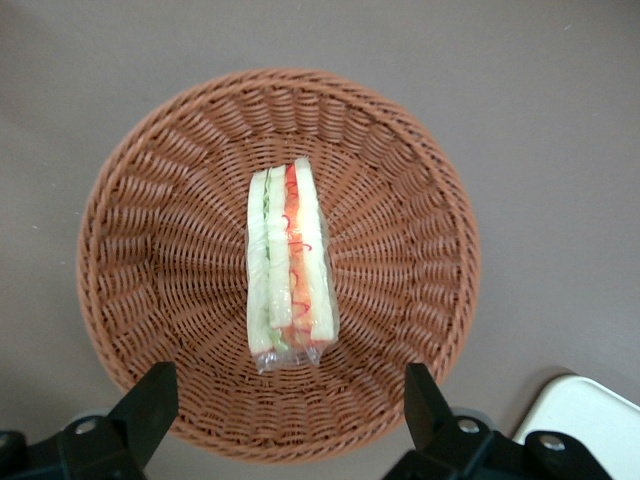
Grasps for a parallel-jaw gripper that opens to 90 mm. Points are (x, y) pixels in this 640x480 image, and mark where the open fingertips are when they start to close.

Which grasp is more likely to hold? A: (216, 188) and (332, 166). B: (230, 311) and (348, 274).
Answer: B

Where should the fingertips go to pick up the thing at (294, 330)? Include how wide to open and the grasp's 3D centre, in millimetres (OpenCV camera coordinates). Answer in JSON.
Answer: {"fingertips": [[223, 283], [352, 262]], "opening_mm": 82, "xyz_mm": [-22, 18, 244]}

